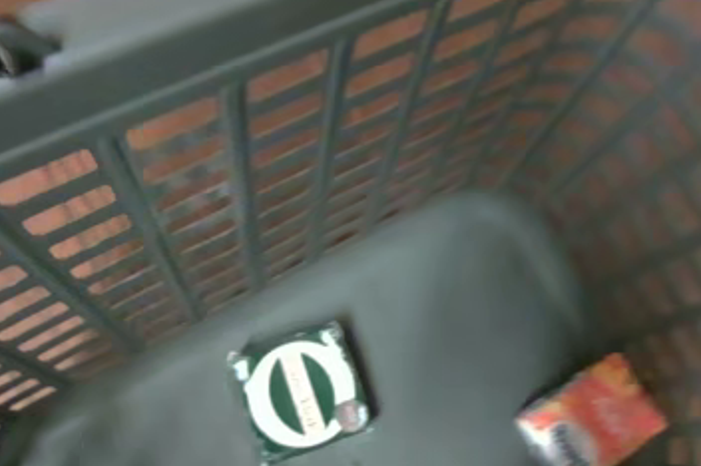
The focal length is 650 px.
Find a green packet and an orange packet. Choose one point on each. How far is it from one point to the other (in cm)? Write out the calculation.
Green packet: at (293, 373), depth ≈ 35.0 cm
Orange packet: at (594, 423), depth ≈ 37.2 cm
Gap in the image plane ≈ 17.2 cm
Depth gap = 37.2 - 35.0 = 2.2 cm
Straight-line distance = √(gap in the image plane² + depth gap²) = √(17.2² + 2.2²) = 17.3 cm
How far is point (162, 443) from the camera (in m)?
0.35
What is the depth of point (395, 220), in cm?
39.1
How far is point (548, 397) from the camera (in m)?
0.38
